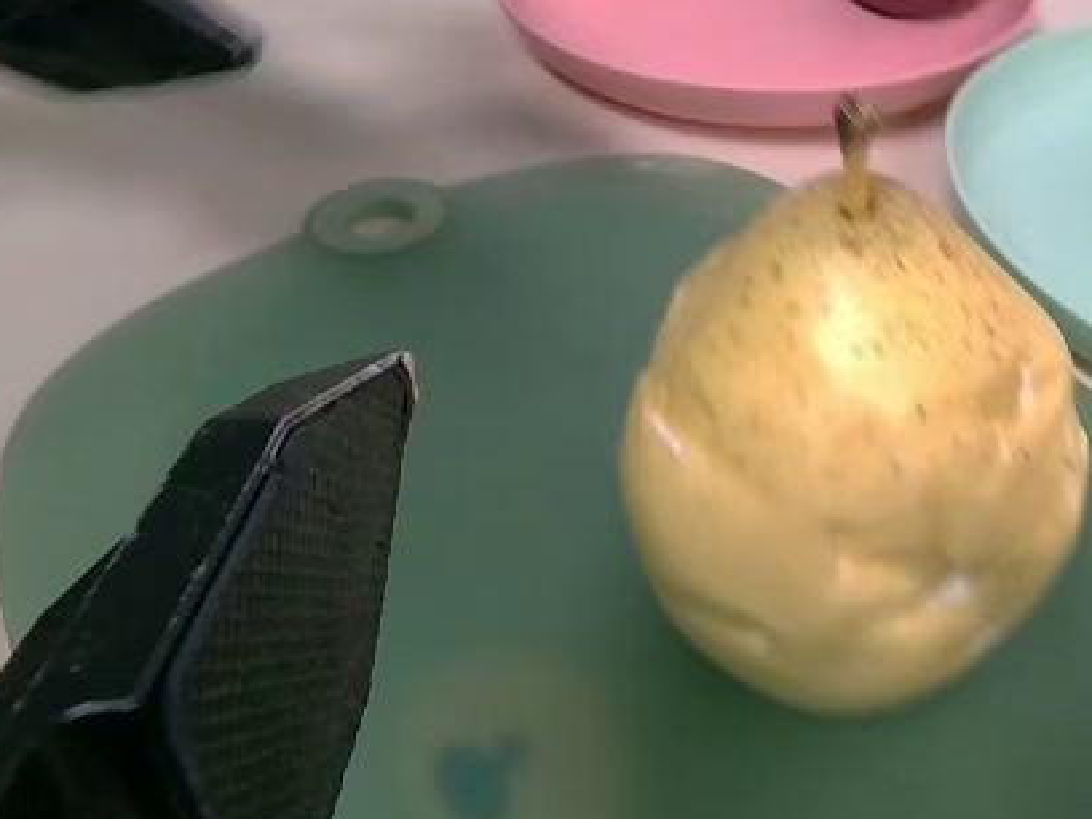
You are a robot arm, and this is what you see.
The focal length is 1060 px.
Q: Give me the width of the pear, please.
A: That'd be about 7.4cm.
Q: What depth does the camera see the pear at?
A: Its depth is about 13.8cm.
